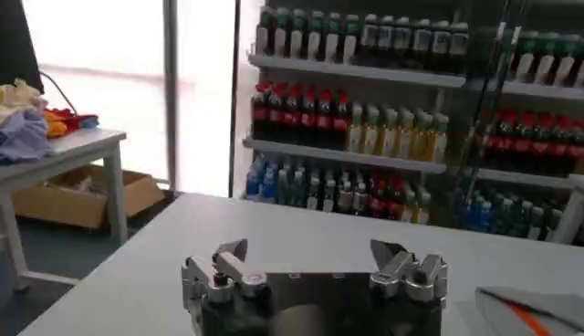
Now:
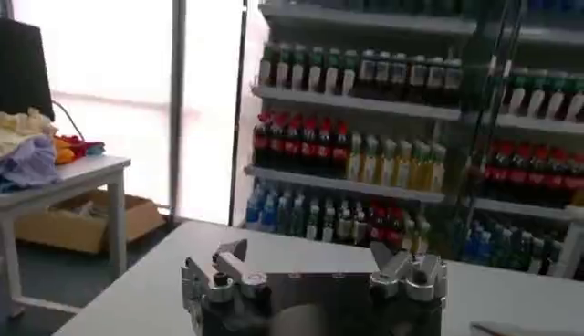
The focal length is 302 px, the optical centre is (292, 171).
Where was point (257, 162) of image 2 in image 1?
[256, 135]
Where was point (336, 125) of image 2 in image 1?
[336, 95]
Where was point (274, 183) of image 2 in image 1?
[273, 156]
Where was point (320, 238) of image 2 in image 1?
[321, 209]
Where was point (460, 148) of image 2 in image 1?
[463, 117]
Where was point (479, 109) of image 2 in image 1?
[485, 76]
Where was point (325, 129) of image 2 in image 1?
[325, 99]
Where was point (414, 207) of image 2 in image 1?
[415, 178]
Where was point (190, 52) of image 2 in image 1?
[183, 20]
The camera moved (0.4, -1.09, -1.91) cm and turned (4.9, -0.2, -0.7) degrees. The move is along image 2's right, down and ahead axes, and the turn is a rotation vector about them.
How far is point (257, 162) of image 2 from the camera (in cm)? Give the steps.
In image 1: (256, 135)
Lens distortion: small
With the camera's turn undone = (256, 135) rotated by (-4.9, 0.2, 0.7) degrees = (258, 161)
Disparity in x = 258 - 257 = 1 px, too small to triangulate
Estimated depth ≈ 140.1 cm
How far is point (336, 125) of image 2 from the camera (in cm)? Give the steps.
In image 1: (336, 95)
Lens distortion: small
With the camera's turn undone = (336, 95) rotated by (-4.9, 0.2, 0.7) degrees = (337, 122)
Disparity in y = 122 - 125 = -3 px, too small to triangulate
Estimated depth ≈ 144.1 cm
